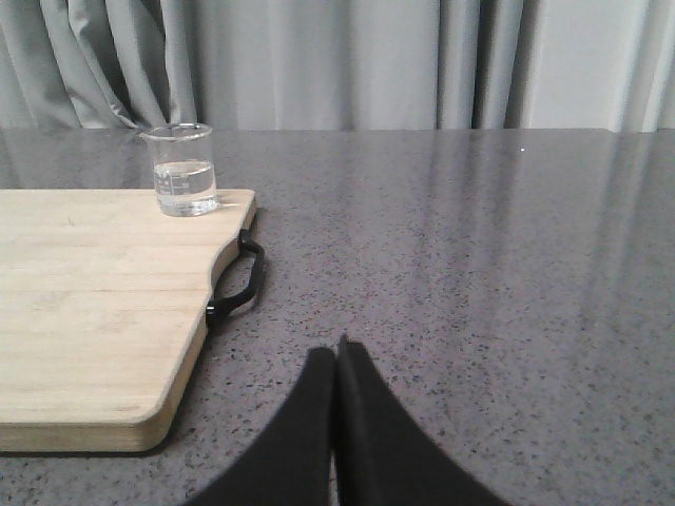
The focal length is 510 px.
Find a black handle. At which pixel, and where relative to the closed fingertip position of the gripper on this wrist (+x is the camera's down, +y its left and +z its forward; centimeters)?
(239, 279), offset (-0.7, 6.7, 22.0)

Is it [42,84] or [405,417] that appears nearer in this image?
[405,417]

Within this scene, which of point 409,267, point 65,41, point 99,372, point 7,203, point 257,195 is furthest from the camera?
point 65,41

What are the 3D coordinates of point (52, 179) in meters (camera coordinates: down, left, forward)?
(-0.063, 0.297, 0.534)

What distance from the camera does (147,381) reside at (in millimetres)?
216

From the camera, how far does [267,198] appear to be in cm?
48.2

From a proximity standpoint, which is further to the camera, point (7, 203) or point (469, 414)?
point (7, 203)

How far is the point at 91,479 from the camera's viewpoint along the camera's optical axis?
0.637ft

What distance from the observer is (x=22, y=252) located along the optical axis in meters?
0.333

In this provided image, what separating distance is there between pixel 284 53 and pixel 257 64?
0.047 m

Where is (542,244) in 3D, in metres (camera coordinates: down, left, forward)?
(0.002, -0.150, 0.387)

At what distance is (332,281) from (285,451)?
26.1 centimetres

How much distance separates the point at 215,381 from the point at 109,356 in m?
0.048

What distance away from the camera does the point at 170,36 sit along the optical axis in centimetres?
69.6

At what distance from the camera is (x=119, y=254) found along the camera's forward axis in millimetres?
329

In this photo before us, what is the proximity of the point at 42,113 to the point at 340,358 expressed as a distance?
791mm

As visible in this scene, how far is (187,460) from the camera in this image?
0.663 ft

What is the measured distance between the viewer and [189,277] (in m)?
0.300
